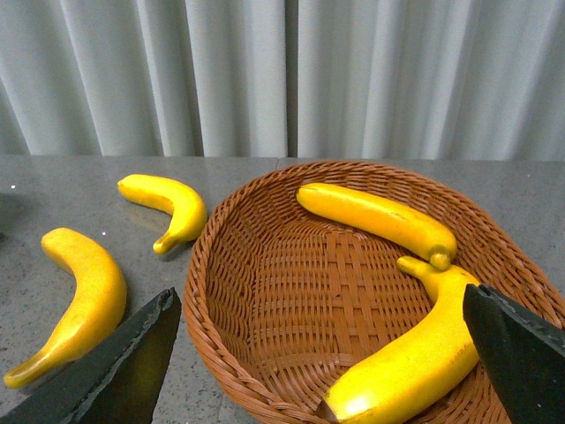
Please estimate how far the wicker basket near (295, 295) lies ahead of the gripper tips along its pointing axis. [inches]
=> 6.2 inches
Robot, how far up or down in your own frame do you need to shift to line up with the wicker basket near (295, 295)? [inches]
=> 5.7 inches down
